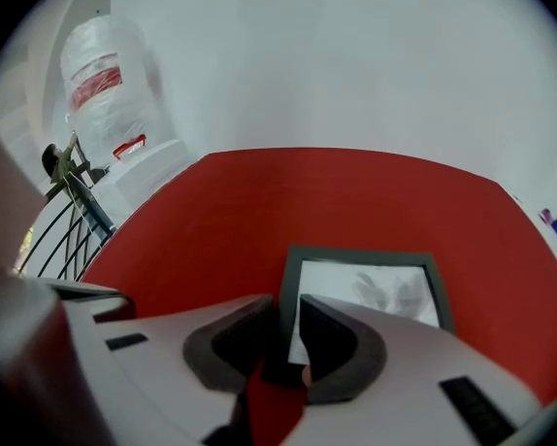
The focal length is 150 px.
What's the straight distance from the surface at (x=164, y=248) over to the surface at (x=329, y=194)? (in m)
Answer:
0.26 m.
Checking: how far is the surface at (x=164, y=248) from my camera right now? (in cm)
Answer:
18 cm.
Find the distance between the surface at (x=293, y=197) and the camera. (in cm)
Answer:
23 cm.
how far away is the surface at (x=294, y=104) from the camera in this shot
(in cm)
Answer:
33 cm.
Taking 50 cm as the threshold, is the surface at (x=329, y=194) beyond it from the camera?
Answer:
No.
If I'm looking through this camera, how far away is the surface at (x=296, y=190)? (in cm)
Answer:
24 cm.
